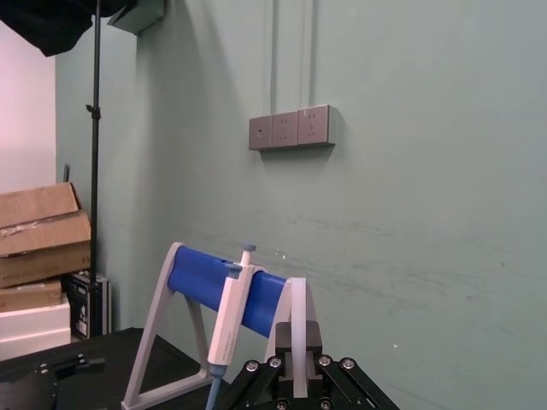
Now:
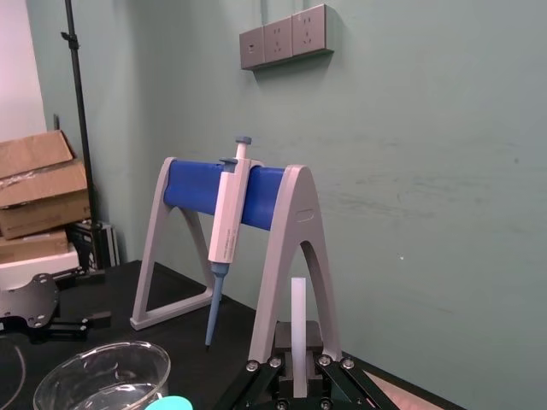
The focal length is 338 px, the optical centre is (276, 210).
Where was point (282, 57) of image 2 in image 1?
[287, 145]
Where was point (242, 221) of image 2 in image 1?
[242, 323]
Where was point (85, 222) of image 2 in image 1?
[81, 273]
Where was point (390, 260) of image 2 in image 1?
[383, 347]
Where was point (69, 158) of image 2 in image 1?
[75, 209]
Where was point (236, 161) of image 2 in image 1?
[240, 268]
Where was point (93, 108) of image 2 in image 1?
[104, 163]
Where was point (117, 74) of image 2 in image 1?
[131, 137]
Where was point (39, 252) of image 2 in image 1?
[31, 303]
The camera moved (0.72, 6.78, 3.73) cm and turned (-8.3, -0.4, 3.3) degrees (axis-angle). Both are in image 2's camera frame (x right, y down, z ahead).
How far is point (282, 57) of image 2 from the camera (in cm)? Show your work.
Same point in image 1: (287, 145)
Lens distortion: small
Corrected for the turn = (287, 145) rotated by (8.3, 0.4, -3.3) degrees = (284, 92)
Parallax in y = 92 - 57 = 35 px
Pixels from centre = 92 - 210 = -118 px
Depth = (focal length * move down - pixels from centre * move ahead) / parallax = (338 * 6.78 - (-118) * 3.73) / 35 = (2291.64 - (-440.14)) / 35 = 2731.78 / 35 = 78.1 cm
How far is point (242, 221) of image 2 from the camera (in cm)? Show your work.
Same point in image 1: (242, 323)
Lens distortion: small
Corrected for the turn = (242, 323) rotated by (8.3, 0.4, -3.3) degrees = (251, 272)
Parallax in y = 272 - 221 = 51 px
Pixels from centre = 272 - 210 = 62 px
Depth = (focal length * move down - pixels from centre * move ahead) / parallax = (338 * 6.78 - 62 * 3.73) / 51 = (2291.64 - 231.26) / 51 = 2060.38 / 51 = 40.4 cm
